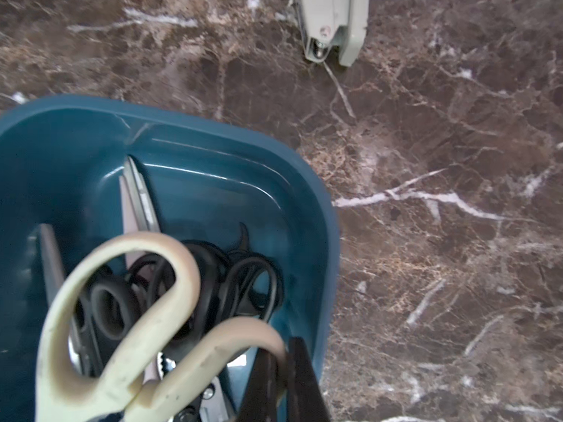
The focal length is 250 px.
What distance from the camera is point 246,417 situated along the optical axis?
63 millimetres

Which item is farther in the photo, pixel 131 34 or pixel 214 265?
pixel 131 34

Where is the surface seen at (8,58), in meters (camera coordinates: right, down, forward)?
(-0.177, -0.092, 0.156)

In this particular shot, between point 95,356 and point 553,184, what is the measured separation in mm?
338

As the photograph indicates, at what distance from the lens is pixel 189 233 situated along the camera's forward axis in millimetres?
167

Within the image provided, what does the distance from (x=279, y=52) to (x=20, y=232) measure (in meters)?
0.180

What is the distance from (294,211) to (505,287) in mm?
177

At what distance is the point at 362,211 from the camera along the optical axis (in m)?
0.184

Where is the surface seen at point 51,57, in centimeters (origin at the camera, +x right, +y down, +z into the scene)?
(-15.1, -9.4, 15.9)

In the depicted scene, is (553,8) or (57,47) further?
(553,8)

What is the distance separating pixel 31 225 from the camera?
0.126 meters

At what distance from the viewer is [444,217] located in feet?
0.629

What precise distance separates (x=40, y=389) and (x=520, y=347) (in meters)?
0.307

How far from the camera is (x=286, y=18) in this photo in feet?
0.573

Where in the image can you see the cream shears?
(121,338)

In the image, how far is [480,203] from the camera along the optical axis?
194mm

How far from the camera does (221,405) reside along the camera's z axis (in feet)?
0.527

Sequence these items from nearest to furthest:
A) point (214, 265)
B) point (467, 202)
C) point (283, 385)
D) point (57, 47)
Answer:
point (283, 385) → point (214, 265) → point (57, 47) → point (467, 202)
